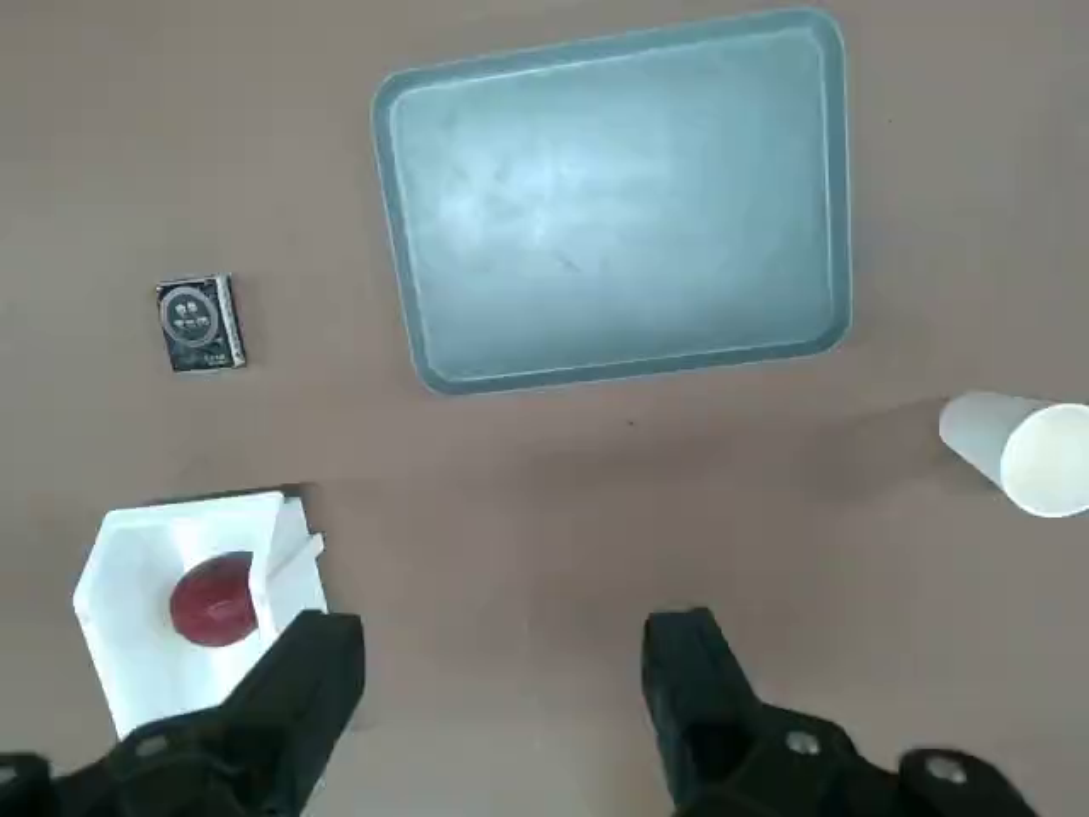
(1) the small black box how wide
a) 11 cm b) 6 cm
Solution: b) 6 cm
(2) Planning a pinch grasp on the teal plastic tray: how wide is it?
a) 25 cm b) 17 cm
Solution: a) 25 cm
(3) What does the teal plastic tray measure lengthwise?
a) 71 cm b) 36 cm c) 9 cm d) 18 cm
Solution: b) 36 cm
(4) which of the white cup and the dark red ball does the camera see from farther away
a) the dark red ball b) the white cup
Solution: a) the dark red ball
